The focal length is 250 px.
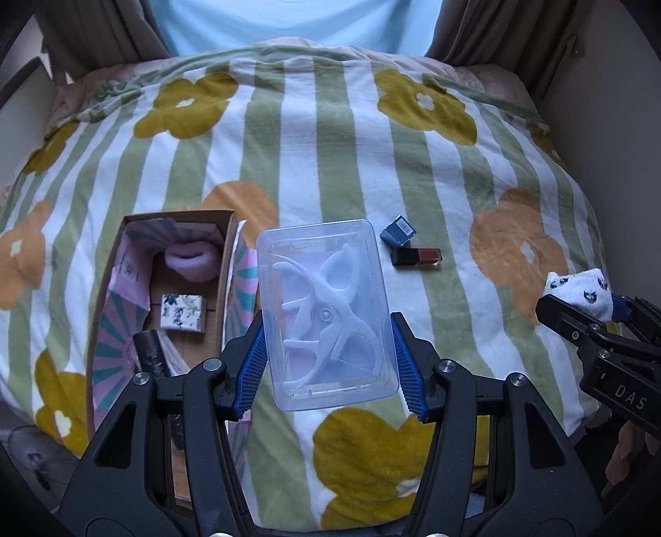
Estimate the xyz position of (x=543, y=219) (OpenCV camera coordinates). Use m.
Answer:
(0.479, -0.078, 0.424)

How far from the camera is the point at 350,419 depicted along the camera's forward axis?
264 mm

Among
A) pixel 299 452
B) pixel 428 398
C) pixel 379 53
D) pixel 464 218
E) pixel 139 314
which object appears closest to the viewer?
pixel 428 398

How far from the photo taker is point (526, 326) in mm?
336

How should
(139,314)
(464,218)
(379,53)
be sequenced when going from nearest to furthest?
1. (139,314)
2. (464,218)
3. (379,53)

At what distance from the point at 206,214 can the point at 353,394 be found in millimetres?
253

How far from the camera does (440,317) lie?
0.346m

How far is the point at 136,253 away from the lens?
27.9 centimetres

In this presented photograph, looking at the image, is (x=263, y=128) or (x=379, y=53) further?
(x=379, y=53)

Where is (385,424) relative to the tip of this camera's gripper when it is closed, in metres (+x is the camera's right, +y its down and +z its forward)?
(0.067, 0.175, 0.127)

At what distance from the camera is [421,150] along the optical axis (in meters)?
0.436

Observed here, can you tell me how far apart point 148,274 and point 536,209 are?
2.461ft

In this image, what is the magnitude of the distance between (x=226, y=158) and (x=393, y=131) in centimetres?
31.3

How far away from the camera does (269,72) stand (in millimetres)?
496

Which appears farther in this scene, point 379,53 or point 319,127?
point 379,53

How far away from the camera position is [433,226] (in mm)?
409

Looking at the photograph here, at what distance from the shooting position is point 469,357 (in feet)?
1.032

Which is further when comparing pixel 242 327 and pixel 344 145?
pixel 344 145

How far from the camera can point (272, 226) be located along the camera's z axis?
0.379m

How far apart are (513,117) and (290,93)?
2.259ft

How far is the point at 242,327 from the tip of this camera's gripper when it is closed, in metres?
0.199

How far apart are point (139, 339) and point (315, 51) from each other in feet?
2.348

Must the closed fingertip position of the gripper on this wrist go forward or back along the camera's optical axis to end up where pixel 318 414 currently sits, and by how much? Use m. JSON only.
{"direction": "forward", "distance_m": 0.138}

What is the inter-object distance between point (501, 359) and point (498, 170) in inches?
14.54

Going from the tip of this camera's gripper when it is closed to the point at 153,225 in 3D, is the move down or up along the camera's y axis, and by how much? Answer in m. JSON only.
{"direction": "up", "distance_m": 0.071}

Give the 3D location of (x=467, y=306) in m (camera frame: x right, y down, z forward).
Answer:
(0.215, 0.083, 0.357)

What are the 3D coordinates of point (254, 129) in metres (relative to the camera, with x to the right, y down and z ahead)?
(-0.144, -0.235, 0.425)
